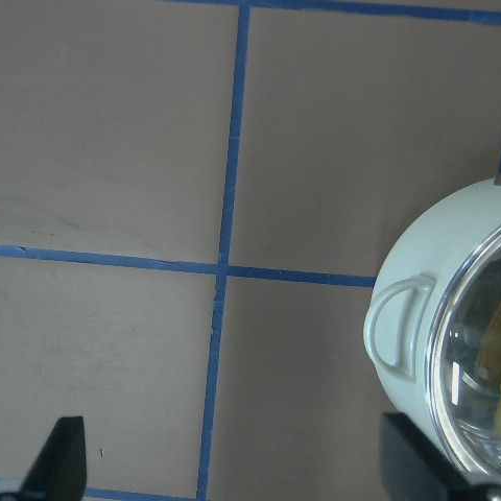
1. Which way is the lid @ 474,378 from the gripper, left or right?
Right
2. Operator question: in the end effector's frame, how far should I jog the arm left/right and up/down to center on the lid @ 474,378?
22.2 centimeters to the right, then 7.2 centimeters down
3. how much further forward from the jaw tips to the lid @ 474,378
23.1 centimeters
